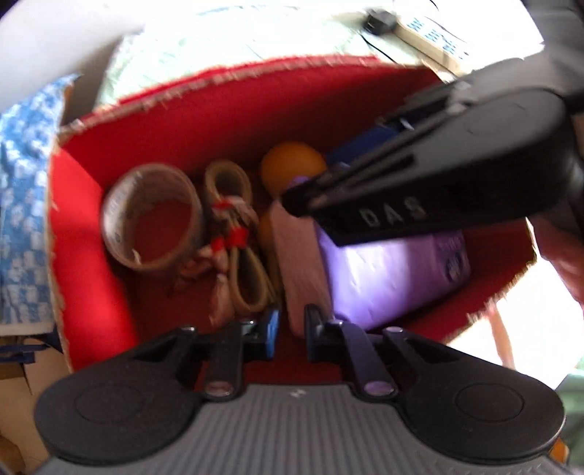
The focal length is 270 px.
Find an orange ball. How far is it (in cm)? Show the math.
Position in the image: (292, 160)
Opposite edges: (261, 180), (315, 149)
Apparent span = √((315 - 261)² + (180 - 149)²) = 62 px
True span ≈ 5.2 cm
Depth = focal length · true span / apparent span = 270 · 5.2 / 62 = 22.6 cm
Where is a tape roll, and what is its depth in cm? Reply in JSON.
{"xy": [153, 219], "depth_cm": 21.8}
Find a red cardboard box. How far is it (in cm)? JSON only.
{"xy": [88, 256], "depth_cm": 13.2}
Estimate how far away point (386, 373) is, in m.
0.065
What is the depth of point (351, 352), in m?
0.078
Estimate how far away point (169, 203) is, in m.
0.223
